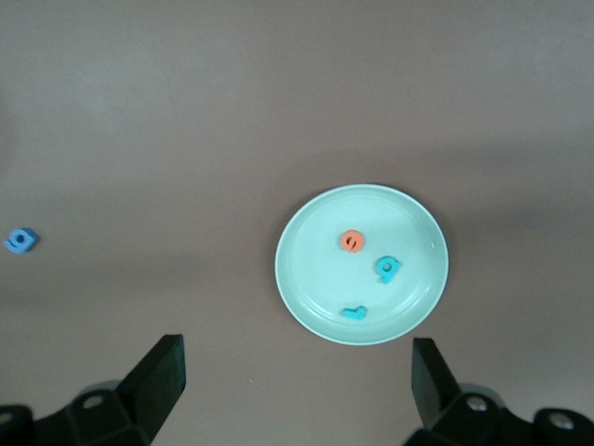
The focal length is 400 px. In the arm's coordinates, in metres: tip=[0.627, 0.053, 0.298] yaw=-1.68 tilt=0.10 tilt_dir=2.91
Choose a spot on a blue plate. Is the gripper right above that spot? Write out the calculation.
Blue plate: pixel (333, 288)
Going straight down, the gripper lands at: (318, 202)
Error right in the image: about 0.014 m
Error up in the image: about -0.111 m
Image right, in the arm's axes = (cos(yaw), sin(yaw)) = (cos(-1.68), sin(-1.68)) = (-0.109, -0.994)
Image up, in the arm's axes = (-sin(yaw), cos(yaw)) = (0.994, -0.109)
Move = error right * image right + error up * image up = 0.014 * (-0.109, -0.994) + (-0.111) * (0.994, -0.109) = (-0.112, -0.002) m
Target = tip + move = (0.627, 0.053) + (-0.112, -0.002) = (0.515, 0.051) m
Distance to move = sqrt((-0.112)^2 + (-0.002)^2) = 0.112 m
Lined up (within 0.02 m)? 0.112 >= 0.02, so no
